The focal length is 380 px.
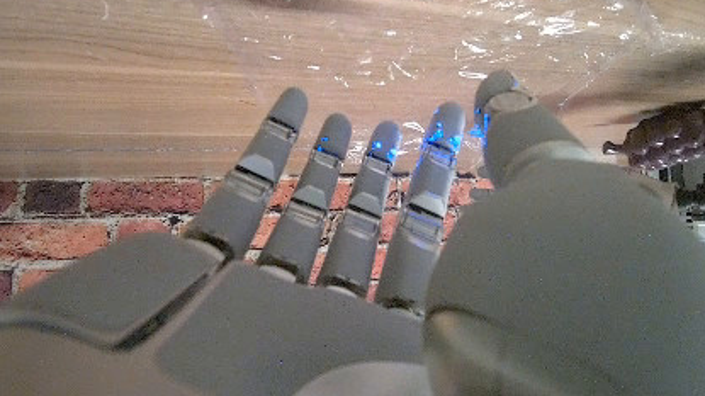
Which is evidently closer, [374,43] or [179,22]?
[179,22]

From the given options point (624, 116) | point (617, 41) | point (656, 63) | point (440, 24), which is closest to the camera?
point (440, 24)

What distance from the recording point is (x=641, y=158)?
0.424 metres

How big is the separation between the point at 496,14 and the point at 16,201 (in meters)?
0.808

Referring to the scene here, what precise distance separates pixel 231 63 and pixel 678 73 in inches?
14.03

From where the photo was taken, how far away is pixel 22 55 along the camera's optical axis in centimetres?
23.1

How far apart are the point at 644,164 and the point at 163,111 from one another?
1.690 ft

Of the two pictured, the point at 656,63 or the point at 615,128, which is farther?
the point at 615,128

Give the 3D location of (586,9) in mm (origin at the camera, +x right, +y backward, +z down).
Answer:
(128, -199, -95)

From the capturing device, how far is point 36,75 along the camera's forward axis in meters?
0.260

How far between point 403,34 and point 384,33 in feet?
0.038

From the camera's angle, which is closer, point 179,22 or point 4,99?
point 179,22

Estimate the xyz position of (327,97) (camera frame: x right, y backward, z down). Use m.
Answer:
(-0.021, -0.326, -0.080)

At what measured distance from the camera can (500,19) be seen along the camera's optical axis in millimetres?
207

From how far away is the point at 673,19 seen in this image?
8.42 inches

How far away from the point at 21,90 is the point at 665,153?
0.599 m

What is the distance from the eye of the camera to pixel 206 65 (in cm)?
25.3

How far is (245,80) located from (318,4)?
113mm

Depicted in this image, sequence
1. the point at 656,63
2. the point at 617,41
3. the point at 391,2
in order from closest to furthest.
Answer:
1. the point at 391,2
2. the point at 617,41
3. the point at 656,63

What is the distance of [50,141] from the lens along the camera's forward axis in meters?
0.433

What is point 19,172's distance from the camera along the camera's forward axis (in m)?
0.616

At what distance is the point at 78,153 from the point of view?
50.0cm

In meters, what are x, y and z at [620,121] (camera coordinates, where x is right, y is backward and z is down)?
(0.339, -0.458, -0.089)
